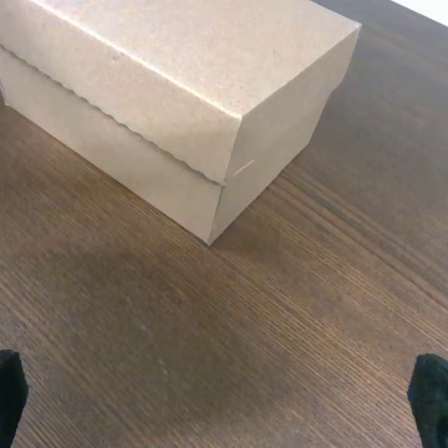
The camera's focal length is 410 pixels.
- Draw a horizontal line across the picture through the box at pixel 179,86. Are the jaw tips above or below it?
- The jaw tips appear below the box at pixel 179,86 in the picture.
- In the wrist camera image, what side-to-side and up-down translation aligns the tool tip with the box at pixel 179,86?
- Approximately 18 millimetres to the left and 51 millimetres up.
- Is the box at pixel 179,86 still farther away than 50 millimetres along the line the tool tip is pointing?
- Yep
